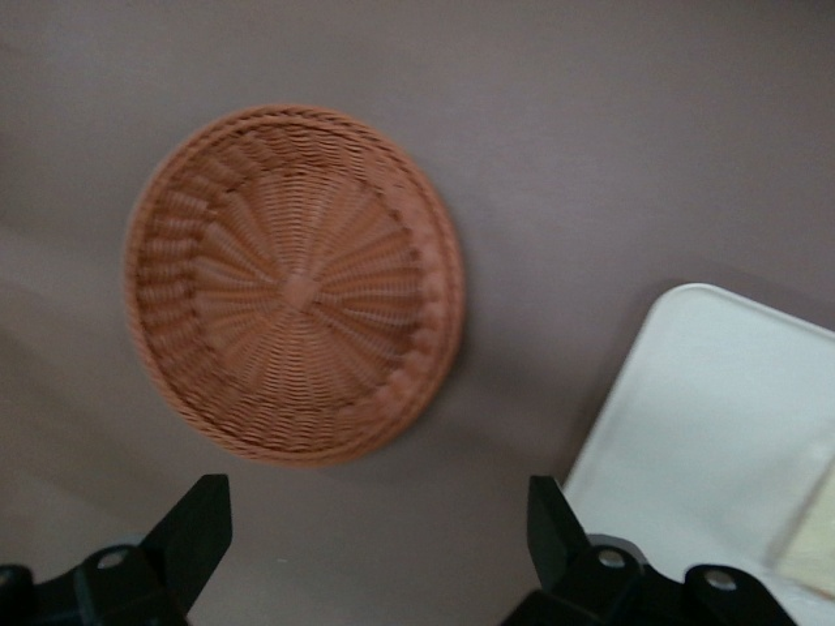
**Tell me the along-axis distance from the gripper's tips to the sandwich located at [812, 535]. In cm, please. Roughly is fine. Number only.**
21

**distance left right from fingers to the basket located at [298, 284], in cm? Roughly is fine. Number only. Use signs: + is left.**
10

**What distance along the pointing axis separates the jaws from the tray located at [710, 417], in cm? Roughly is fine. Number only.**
23

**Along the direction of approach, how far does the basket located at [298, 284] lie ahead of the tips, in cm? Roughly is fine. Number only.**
30

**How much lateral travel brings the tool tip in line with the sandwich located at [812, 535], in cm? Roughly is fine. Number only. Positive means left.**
-32

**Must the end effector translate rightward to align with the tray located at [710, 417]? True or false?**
true

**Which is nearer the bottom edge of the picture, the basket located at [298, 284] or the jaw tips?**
the jaw tips

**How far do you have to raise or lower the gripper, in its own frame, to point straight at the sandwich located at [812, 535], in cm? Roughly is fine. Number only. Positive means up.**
-16

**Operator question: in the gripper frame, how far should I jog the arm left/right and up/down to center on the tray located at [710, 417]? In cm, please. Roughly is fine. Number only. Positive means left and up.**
-25, -7

